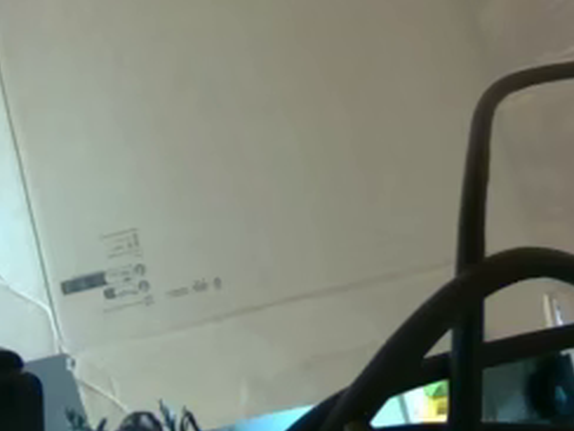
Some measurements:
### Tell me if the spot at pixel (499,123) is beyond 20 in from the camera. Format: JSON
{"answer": true}

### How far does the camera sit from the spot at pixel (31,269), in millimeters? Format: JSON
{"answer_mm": 1120}

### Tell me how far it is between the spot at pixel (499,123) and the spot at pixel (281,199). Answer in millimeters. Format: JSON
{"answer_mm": 319}

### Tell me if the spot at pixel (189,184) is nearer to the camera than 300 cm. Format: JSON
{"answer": true}

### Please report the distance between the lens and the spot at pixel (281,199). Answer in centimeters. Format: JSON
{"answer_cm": 108.6}

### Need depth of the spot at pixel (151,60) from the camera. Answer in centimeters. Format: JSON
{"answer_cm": 108.1}

